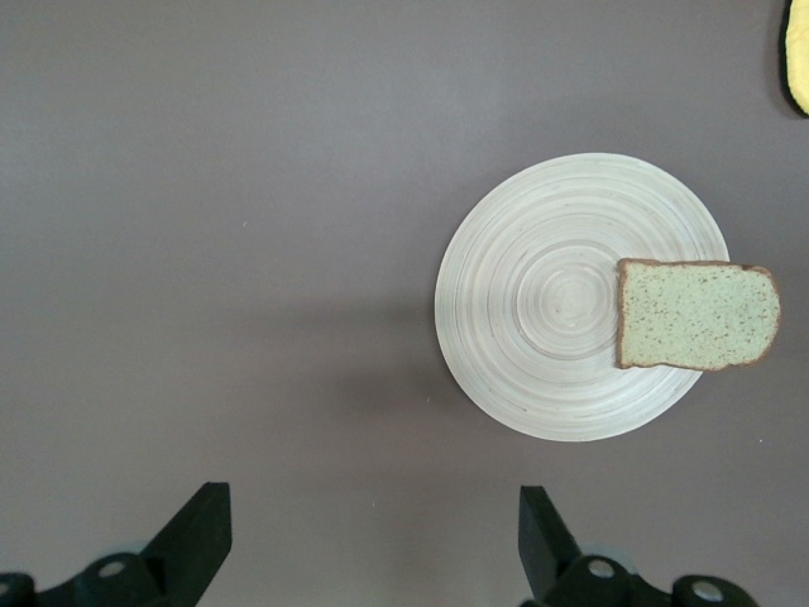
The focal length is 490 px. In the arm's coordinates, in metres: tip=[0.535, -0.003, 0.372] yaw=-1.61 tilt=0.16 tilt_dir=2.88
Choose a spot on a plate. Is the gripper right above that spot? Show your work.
Plate: at (545, 304)
Where the gripper would land: (410, 280)
Error right in the image: about 0.144 m
Error up in the image: about -0.027 m
Image right, in the arm's axes = (cos(yaw), sin(yaw)) = (cos(-1.61), sin(-1.61)) = (-0.039, -0.999)
Image up, in the arm's axes = (-sin(yaw), cos(yaw)) = (0.999, -0.039)
Move = error right * image right + error up * image up = 0.144 * (-0.039, -0.999) + (-0.027) * (0.999, -0.039) = (-0.033, -0.143) m
New position = tip + move = (0.535, -0.003) + (-0.033, -0.143) = (0.502, -0.146) m
Length of the move = sqrt((-0.033)^2 + (-0.143)^2) = 0.147 m
Lined up (within 0.02 m)? 0.147 >= 0.02, so no
